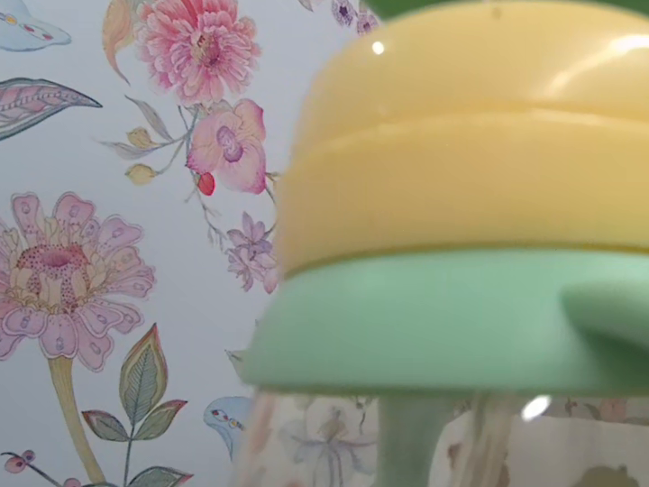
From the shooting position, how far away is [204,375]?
69.0 cm

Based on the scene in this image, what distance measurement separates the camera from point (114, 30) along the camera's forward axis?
0.660 m

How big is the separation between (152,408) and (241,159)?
0.252 meters

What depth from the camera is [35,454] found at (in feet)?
1.978

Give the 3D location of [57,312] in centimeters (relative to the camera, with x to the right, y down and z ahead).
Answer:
(-20.9, 5.5, 62.0)

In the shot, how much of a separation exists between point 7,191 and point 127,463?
242mm

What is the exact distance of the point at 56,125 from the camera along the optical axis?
0.630 meters

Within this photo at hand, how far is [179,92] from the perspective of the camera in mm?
694

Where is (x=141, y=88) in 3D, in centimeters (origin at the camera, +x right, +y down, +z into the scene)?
(-15.8, -13.9, 67.2)

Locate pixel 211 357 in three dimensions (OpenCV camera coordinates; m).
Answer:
(-0.103, 0.110, 0.697)

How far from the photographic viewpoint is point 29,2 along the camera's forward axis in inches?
24.52

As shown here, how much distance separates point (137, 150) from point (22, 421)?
237 millimetres

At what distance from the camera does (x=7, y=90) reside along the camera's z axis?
0.611m

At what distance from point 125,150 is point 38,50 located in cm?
9.7

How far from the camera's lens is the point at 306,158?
7.7 centimetres

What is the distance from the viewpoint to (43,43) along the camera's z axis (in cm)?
62.8
